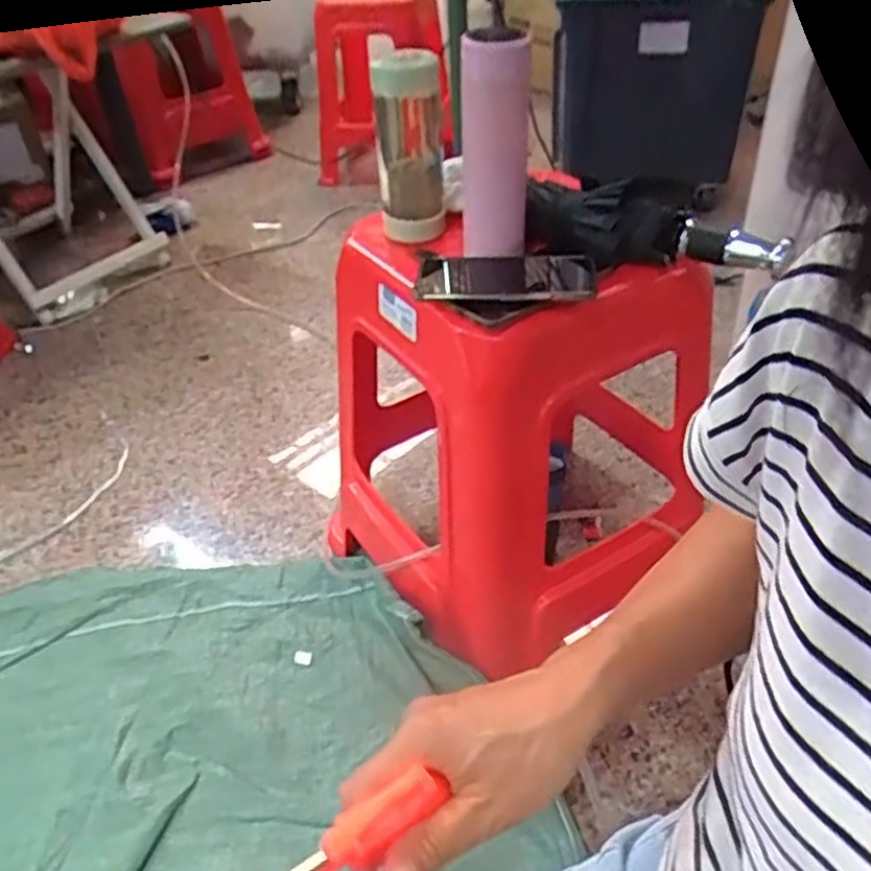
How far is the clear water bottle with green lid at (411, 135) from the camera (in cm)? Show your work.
Edges: (403, 48), (420, 243)
True size ≈ 18.8 cm
Apparent size = √((420 - 403)² + (243 - 48)²) = 196 px
Focal length ≈ 770 px
Depth = focal length × true size / apparent size = 770 × 18.8 / 196 = 73.9 cm
